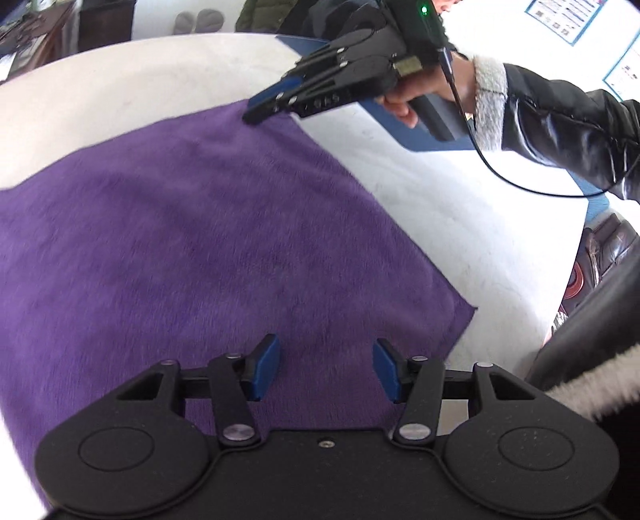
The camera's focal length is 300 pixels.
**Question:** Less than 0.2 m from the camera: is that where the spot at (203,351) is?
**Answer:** Yes

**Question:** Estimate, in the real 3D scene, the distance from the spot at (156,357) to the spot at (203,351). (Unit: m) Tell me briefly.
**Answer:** ~0.025 m

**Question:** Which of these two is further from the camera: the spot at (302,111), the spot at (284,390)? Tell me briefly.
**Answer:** The spot at (302,111) is further.

